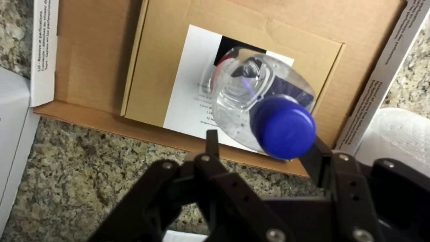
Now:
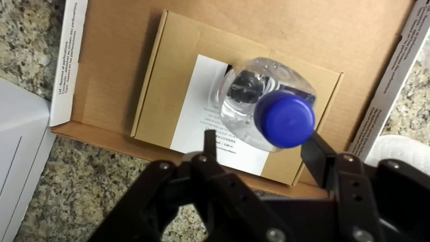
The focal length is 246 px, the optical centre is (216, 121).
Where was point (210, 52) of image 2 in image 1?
[202, 22]
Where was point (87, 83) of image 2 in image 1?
[69, 59]
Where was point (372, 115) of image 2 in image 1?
[372, 87]
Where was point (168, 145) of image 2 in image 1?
[161, 124]
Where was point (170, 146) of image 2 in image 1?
[162, 125]
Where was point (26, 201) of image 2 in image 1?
[14, 185]
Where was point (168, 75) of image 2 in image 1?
[157, 49]
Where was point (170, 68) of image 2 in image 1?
[160, 40]
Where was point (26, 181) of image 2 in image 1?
[11, 165]
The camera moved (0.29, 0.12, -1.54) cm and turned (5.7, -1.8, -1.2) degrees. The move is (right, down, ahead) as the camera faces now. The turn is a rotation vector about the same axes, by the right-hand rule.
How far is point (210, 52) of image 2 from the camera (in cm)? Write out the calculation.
Match in image 1: (202, 22)
Lens distortion: small
With the camera's turn undone = (202, 22) rotated by (-5.7, 1.8, 1.2) degrees = (212, 49)
Disparity in y = 49 - 52 = -3 px, too small to triangulate
Depth by eye ≈ 29.8 cm
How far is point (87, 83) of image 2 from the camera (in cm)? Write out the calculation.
Match in image 1: (69, 59)
Lens distortion: small
With the camera's turn undone = (69, 59) rotated by (-5.7, 1.8, 1.2) degrees = (83, 82)
Disparity in x = 83 - 87 = -4 px, too small to triangulate
Depth by eye ≈ 32.8 cm
